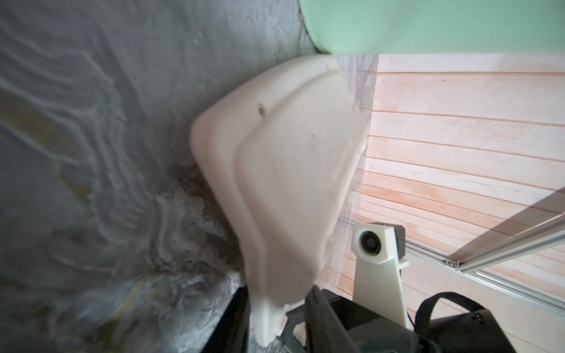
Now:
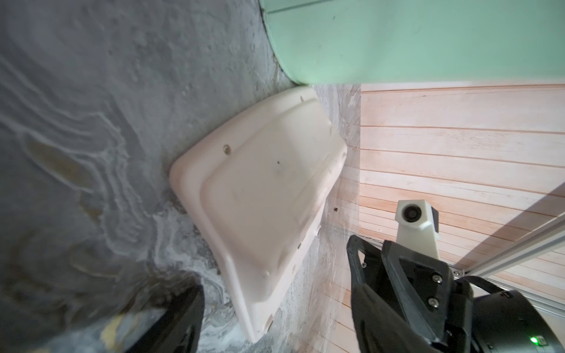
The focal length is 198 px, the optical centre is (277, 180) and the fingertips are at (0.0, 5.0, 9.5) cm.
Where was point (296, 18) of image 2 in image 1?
out of view
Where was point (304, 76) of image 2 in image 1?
[329, 42]
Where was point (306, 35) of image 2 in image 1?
out of view
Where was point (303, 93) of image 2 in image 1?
[328, 61]
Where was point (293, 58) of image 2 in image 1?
[321, 17]
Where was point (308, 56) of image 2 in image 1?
[337, 17]
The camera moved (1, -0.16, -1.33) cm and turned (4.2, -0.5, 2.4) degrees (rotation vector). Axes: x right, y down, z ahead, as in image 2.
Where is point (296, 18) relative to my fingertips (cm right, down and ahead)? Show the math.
Same point in image 1: out of view, so can't triangulate
Depth ~ 8.8 cm
Right of the camera ~ 0.8 cm
Down from the camera ~ -6.8 cm
From the fingertips = (right, down, depth) - fingertips = (0.8, -6.8, 8.8) - (0.0, 5.0, 9.5) = (0.8, -11.8, -0.7) cm
Between the fingers? no
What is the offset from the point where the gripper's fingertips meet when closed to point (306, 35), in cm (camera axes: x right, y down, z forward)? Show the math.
Same point in image 1: out of view, so can't triangulate
Depth ~ 9.2 cm
Right of the camera ~ 1.4 cm
Down from the camera ~ -6.3 cm
From the fingertips = (right, down, depth) - fingertips = (1.4, -6.3, 9.2) - (0.0, 5.0, 9.5) = (1.4, -11.3, -0.3) cm
Between the fingers? no
